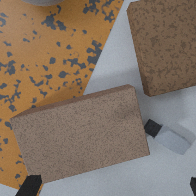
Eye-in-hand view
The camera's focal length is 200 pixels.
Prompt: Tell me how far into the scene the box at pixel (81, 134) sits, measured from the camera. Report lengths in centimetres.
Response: around 13.9 centimetres

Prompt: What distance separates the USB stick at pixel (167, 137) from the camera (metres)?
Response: around 0.165 metres

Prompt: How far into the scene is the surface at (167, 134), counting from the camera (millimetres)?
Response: around 165 millimetres

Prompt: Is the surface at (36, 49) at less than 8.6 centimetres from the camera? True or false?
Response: false

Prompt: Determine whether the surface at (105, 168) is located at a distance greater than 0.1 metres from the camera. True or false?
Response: true

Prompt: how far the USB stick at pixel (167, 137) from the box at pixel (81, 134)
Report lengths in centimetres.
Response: around 7.7 centimetres

